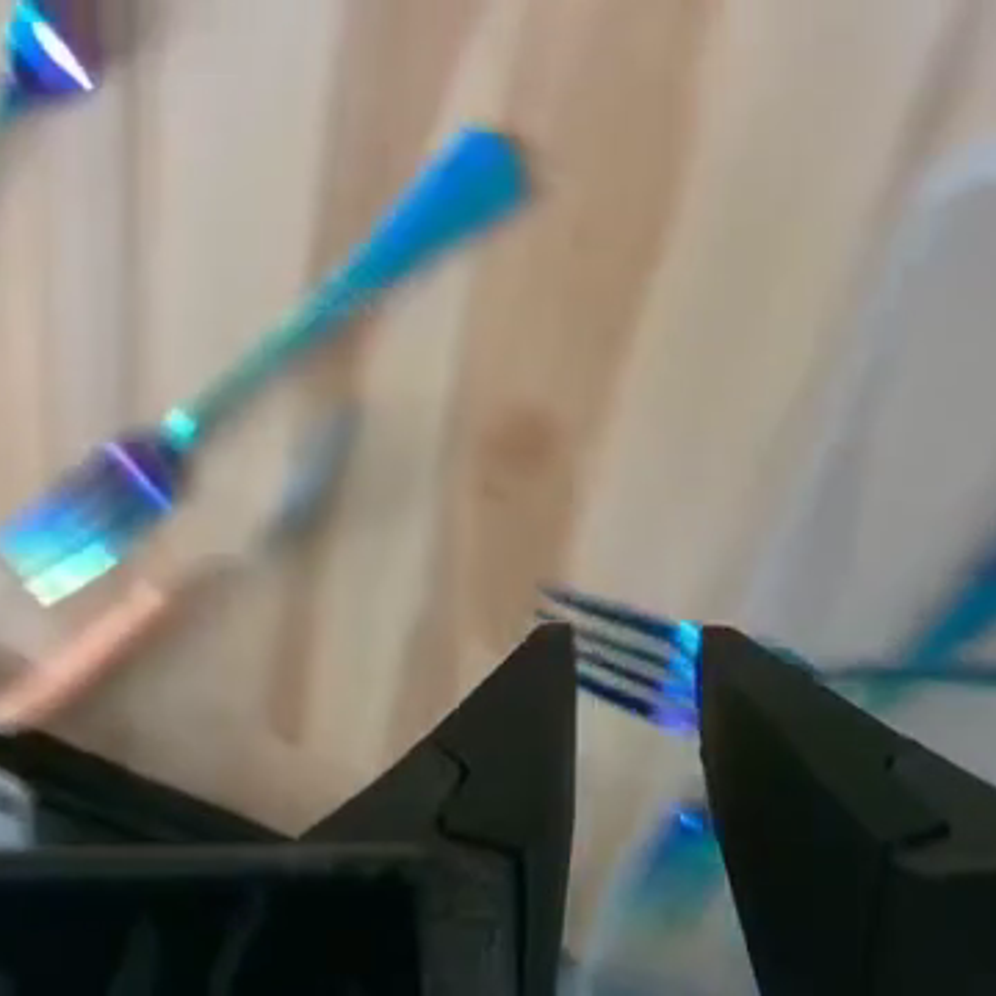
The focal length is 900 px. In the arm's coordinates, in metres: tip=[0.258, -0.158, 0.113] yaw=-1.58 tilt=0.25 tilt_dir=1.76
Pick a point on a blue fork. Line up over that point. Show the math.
Blue fork: at (637, 668)
Spot straight below the gripper: (720, 394)
Error right in the image ≈ -0.018 m
Error up in the image ≈ -0.084 m
Image right, in the arm's axes = (cos(yaw), sin(yaw)) = (cos(-1.58), sin(-1.58)) = (-0.009, -1.000)
Image up, in the arm's axes = (-sin(yaw), cos(yaw)) = (1.000, -0.009)
Move = error right × image right + error up × image up = -0.018 × (-0.009, -1.000) + (-0.084) × (1.000, -0.009) = (-0.084, 0.019) m
Goal = tip + move = (0.258, -0.158) + (-0.084, 0.019) = (0.174, -0.139) m
Length of the move = √((-0.084)² + 0.019²) = 0.086 m
Already lined up (within 0.02 m)? 0.086 ≥ 0.02, so no
